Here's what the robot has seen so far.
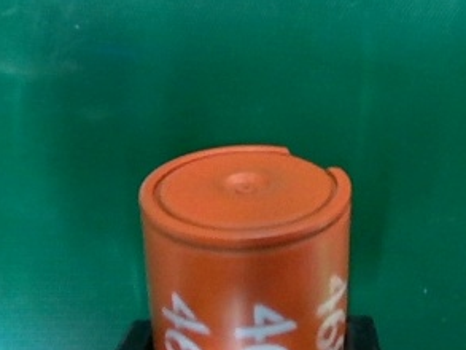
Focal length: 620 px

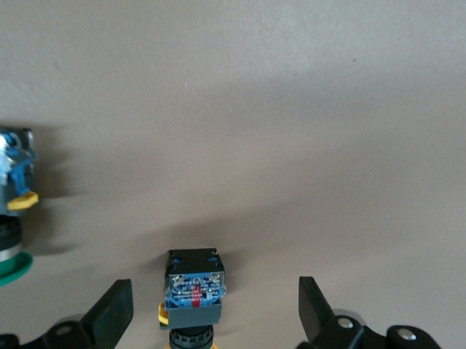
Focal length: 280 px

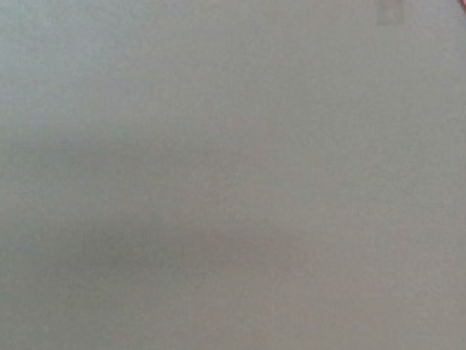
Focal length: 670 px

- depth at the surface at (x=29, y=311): 65 cm
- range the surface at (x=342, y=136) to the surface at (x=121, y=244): 22 cm
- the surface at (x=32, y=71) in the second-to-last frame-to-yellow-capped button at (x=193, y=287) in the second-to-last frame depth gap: 3 cm
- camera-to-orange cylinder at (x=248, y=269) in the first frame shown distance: 11 cm
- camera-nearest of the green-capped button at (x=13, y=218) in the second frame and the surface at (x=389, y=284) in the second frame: The green-capped button at (x=13, y=218) in the second frame
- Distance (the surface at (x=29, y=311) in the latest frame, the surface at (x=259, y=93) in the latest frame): 29 cm
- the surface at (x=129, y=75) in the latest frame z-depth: 60 cm
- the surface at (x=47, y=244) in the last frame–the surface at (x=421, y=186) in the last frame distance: 34 cm
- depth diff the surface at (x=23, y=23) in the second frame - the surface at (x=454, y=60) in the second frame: -6 cm
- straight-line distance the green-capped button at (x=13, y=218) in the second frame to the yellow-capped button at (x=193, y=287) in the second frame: 10 cm
